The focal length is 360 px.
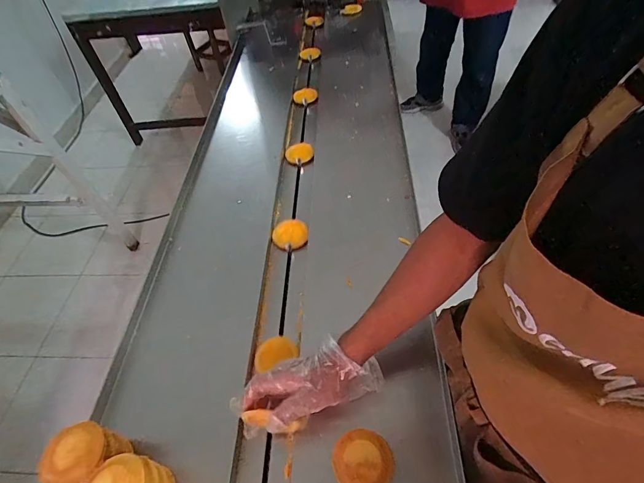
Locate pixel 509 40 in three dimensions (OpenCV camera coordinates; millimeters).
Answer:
(963, -1032, 1838)

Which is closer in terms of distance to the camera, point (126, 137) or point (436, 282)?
point (436, 282)

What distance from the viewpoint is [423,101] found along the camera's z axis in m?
2.261

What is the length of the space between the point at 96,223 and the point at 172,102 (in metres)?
1.158

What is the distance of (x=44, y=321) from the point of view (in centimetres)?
150.4

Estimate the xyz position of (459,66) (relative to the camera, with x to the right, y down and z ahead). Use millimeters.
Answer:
(839, -1068, 2183)

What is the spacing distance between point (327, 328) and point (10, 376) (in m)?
1.488

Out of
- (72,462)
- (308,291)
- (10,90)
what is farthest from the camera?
(10,90)

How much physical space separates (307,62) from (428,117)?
1373mm

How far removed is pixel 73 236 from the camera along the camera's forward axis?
1782 mm

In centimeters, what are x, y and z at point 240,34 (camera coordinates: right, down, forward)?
(-25.8, -65.6, 113.0)

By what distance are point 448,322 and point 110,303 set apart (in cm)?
158.6

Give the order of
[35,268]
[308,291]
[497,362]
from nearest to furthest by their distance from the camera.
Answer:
[497,362], [308,291], [35,268]

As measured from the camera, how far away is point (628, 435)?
0.212m

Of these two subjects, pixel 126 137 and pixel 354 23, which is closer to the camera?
pixel 354 23

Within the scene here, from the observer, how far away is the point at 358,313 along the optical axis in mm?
602

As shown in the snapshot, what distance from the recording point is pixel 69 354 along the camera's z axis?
1.465 metres

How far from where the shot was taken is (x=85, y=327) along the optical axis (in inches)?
60.19

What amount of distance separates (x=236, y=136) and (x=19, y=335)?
4.224 feet

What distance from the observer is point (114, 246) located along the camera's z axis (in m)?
1.706

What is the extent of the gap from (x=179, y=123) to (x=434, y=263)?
2.096 m

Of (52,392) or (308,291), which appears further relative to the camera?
(52,392)

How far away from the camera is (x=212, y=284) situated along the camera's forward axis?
0.678 m
